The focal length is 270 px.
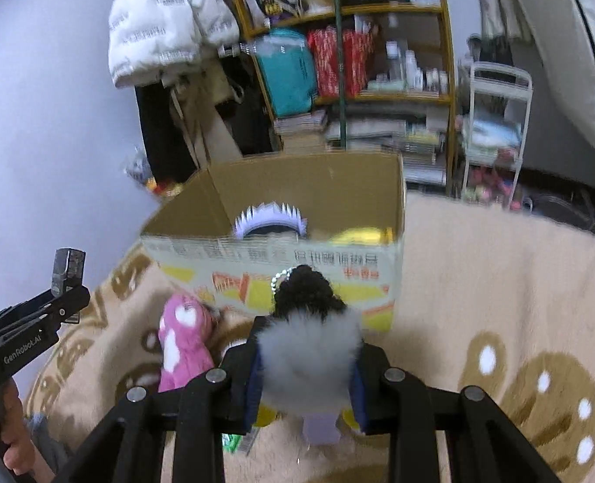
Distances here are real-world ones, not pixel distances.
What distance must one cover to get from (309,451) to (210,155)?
1.117 meters

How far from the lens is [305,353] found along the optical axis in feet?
0.292

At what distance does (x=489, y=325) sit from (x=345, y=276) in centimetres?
16.6

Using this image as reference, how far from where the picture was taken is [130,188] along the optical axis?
3.513 ft

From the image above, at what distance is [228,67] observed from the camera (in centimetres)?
92.9

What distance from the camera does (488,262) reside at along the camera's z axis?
261mm

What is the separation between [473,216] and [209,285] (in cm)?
35.4

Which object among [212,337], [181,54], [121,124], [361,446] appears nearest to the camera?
[361,446]

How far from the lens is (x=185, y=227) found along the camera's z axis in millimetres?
311

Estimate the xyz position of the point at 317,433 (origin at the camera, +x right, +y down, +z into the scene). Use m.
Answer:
(0.015, 0.152, 0.175)

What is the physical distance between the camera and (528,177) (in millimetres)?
898

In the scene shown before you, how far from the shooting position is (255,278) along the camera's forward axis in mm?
221

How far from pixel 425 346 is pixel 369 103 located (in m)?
0.903

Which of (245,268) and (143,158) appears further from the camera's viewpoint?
(143,158)

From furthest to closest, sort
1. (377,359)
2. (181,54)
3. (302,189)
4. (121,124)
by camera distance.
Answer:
(121,124)
(181,54)
(302,189)
(377,359)

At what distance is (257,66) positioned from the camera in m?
0.823

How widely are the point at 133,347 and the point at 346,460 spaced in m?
0.283

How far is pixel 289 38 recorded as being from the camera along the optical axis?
2.384 ft

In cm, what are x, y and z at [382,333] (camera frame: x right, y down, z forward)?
(8.0, 8.7, 23.5)

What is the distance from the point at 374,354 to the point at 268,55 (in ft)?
3.091

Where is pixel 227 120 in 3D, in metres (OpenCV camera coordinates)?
(-0.300, -0.521, 1.046)

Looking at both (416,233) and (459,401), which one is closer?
(459,401)
